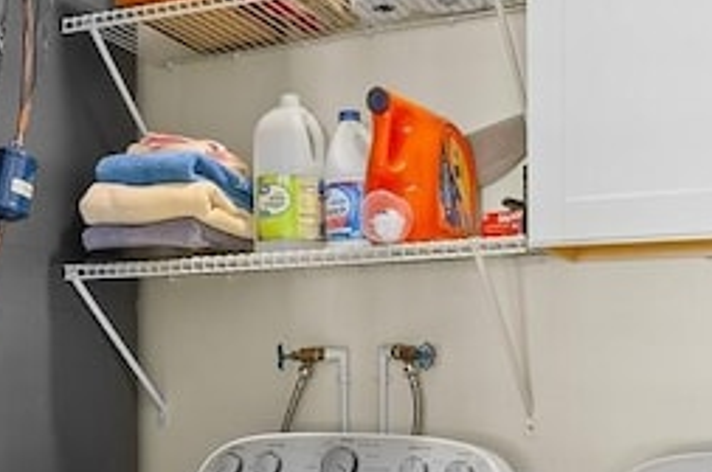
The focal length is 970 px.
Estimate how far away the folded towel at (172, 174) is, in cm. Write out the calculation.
Edges: (98, 161), (251, 188)
Physical size ≈ 29.3 cm
Size in the image = √((251 − 98)² + (188 − 161)²) = 155 px
Distance from the camera = focal length × physical size ÷ size in the image = 970 × 29.3 ÷ 155 = 183.4 cm
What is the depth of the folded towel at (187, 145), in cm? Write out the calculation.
Edges: (130, 145), (247, 169)
Physical size ≈ 23.2 cm
Size in the image = √((247 − 130)² + (169 − 145)²) = 119 px
Distance from the camera = focal length × physical size ÷ size in the image = 970 × 23.2 ÷ 119 = 189.1 cm
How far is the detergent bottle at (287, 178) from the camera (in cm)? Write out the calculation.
Edges: (287, 93), (287, 246)
Physical size ≈ 30.4 cm
Size in the image = 246 − 93 = 153 px
Distance from the camera = focal length × physical size ÷ size in the image = 970 × 30.4 ÷ 153 = 192.7 cm
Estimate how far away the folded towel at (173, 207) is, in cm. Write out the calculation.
Edges: (80, 200), (251, 215)
Physical size ≈ 32.1 cm
Size in the image = √((251 − 80)² + (215 − 200)²) = 172 px
Distance from the camera = focal length × physical size ÷ size in the image = 970 × 32.1 ÷ 172 = 181.0 cm
